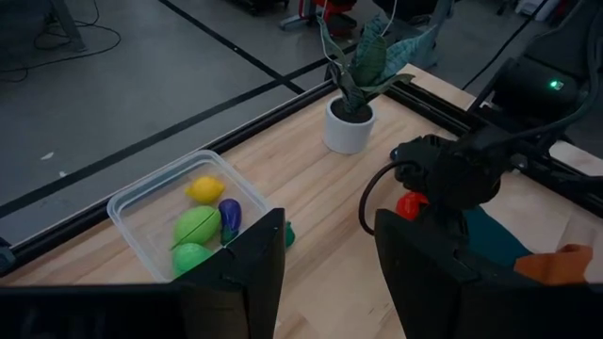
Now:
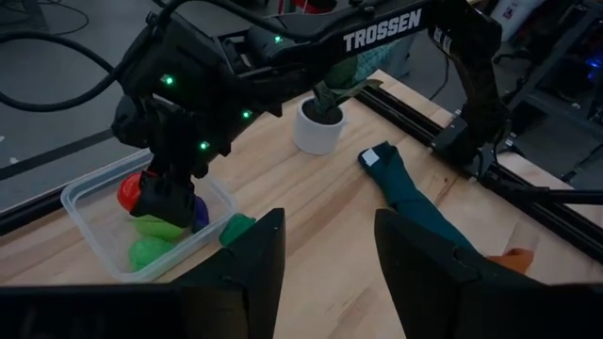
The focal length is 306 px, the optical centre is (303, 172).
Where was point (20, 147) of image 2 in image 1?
[67, 160]
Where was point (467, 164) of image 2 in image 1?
[509, 155]
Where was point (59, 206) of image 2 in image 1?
[106, 216]
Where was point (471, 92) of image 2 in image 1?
[510, 78]
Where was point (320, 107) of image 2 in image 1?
[350, 106]
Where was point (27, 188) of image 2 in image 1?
[76, 199]
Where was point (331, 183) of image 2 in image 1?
[364, 182]
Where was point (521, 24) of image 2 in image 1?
[560, 0]
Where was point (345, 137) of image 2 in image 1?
[376, 135]
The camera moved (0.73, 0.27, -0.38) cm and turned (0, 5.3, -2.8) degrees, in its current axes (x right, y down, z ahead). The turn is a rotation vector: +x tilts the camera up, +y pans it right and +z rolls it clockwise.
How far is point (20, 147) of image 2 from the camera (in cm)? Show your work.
In image 1: (67, 160)
Lens distortion: small
Corrected for the turn = (67, 160) rotated by (0, -5.3, 2.8) degrees = (19, 146)
Parallax in x = 19 - 20 = -1 px, too small to triangulate
Depth by eye: about 148.7 cm
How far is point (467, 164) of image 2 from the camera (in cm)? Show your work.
In image 1: (509, 155)
Lens distortion: small
Corrected for the turn = (509, 155) rotated by (0, -5.3, 2.8) degrees = (471, 165)
Parallax in x = 471 - 467 = 4 px, too small to triangulate
Depth by eye: about 66.2 cm
